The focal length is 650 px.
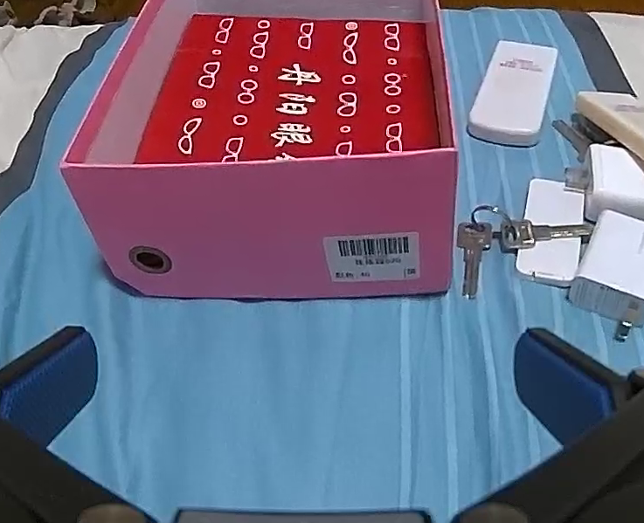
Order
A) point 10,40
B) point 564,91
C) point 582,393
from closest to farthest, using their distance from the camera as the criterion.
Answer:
point 582,393 → point 564,91 → point 10,40

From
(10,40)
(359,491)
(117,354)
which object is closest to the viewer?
(359,491)

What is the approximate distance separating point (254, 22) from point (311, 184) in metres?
0.27

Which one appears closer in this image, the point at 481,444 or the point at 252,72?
the point at 481,444

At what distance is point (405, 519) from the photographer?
0.07 metres

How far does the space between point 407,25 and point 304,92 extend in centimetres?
12.0

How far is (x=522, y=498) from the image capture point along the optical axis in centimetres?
6.7

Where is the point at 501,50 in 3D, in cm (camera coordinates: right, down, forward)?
(15.3, -17.6, 52.1)

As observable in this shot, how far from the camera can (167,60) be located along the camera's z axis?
0.47 metres

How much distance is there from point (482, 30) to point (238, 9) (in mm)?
227

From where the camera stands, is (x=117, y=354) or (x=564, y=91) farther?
(x=564, y=91)

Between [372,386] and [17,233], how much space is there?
0.918 feet

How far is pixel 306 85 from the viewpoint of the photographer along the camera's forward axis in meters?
0.48

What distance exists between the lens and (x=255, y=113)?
45.5cm

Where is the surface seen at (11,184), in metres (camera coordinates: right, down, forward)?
(-0.249, -0.057, 0.483)

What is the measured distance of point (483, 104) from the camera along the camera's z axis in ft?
1.56

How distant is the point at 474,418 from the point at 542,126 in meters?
0.24

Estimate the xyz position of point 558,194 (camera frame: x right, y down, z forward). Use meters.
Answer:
(0.156, -0.042, 0.410)

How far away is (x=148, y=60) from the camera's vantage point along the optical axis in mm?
443

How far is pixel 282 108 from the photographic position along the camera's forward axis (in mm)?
458

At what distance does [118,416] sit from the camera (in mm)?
348

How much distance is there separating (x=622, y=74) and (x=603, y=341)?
279mm

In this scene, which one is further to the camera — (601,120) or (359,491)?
(601,120)
